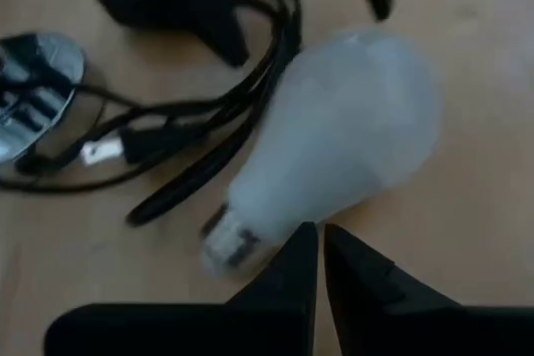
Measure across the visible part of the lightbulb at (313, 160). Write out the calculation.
Actual size ≈ 5.2 cm
Edges: (277, 90), (339, 210)
Apparent size = sqrt((339 - 277)^2 + (210 - 90)^2) = 135 px
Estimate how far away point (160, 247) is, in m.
0.14
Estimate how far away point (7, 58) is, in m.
0.17
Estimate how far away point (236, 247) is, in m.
0.12
